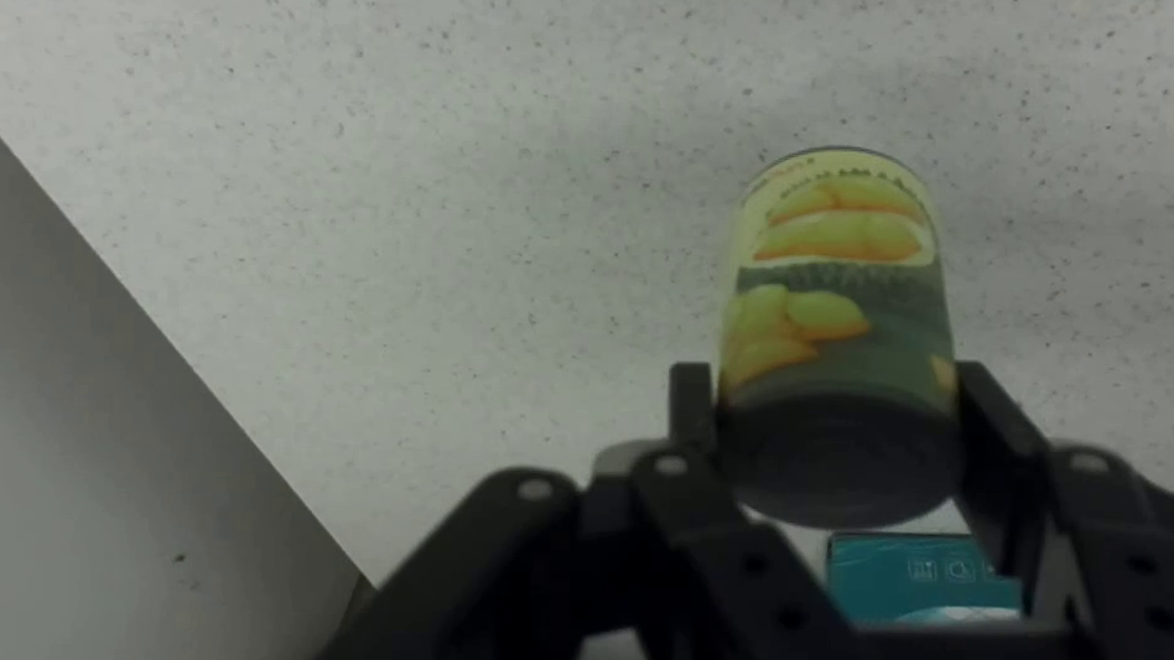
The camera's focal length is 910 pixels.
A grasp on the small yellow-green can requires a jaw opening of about 4.1cm.
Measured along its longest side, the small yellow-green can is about 7.6cm.
